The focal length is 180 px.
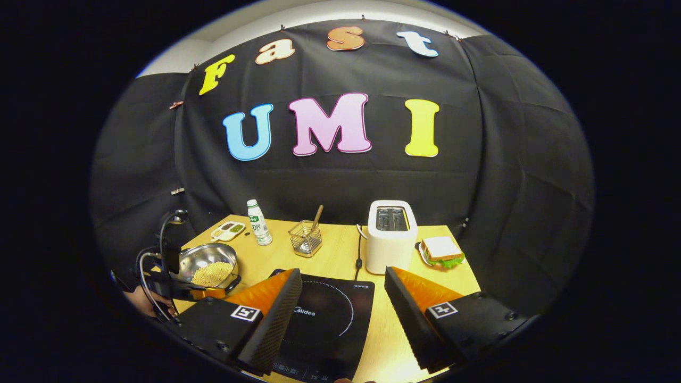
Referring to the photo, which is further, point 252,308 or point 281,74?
point 281,74

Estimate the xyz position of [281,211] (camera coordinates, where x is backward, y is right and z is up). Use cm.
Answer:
(-90.4, -33.3, -10.1)

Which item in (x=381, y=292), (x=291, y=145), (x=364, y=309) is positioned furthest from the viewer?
(x=291, y=145)

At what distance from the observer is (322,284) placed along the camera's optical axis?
0.355 meters

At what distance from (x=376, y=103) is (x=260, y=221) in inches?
29.07

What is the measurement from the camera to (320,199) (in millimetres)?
846

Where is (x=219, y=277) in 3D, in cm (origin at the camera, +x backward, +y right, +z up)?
(-37.5, -38.2, -29.4)

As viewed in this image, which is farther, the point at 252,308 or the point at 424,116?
the point at 424,116

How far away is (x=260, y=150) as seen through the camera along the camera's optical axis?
0.794m

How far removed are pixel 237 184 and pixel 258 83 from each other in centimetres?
68.3

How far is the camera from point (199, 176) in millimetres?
794

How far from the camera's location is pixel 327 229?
703 millimetres

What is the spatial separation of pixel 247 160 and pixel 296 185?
33.5cm

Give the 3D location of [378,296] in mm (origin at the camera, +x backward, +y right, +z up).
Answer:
(-343, 90, -279)

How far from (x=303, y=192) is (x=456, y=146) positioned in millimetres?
810

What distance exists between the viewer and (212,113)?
67.7 centimetres

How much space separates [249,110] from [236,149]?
26.2 centimetres

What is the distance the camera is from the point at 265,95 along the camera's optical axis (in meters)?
0.685

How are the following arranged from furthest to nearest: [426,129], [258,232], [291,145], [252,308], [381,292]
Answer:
[291,145]
[426,129]
[258,232]
[381,292]
[252,308]

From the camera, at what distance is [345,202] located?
833 mm

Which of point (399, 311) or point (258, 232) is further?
point (258, 232)

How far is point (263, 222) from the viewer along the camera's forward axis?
1.910ft

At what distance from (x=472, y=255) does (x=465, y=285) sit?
0.555 metres
